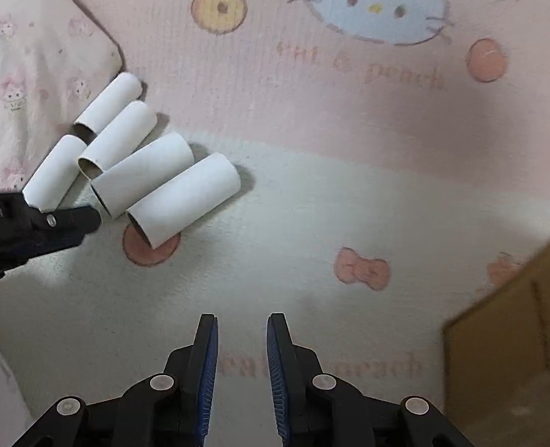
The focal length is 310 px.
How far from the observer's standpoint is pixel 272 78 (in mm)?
345

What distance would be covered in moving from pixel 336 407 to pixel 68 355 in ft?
0.738

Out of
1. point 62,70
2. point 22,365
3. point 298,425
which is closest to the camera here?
point 298,425

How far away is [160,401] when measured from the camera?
0.065 metres

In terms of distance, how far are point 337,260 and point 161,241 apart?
0.155 metres

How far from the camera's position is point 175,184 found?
25.7cm

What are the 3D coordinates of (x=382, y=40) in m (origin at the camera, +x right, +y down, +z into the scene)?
(0.136, -0.223, 0.314)

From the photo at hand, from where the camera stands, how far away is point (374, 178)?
33.5cm

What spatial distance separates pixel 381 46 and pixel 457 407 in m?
0.381

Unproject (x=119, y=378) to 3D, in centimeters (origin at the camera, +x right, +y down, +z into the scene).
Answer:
(-11.5, 11.7, 18.9)

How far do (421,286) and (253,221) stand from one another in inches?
6.77

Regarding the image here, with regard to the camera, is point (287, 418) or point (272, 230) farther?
point (272, 230)

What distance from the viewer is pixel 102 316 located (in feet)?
0.700

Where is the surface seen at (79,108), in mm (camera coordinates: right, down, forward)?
(-232, -144, 302)

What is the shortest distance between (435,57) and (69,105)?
1.493 feet

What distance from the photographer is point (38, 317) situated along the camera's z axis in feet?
0.653

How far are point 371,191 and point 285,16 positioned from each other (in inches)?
8.96

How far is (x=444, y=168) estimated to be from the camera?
35.9 cm

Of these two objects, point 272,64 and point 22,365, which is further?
point 272,64

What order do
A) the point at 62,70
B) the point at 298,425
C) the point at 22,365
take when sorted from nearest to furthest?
the point at 298,425, the point at 22,365, the point at 62,70

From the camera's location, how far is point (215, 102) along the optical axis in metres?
0.353

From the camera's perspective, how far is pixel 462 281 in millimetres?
275

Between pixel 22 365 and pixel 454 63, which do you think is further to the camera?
pixel 454 63
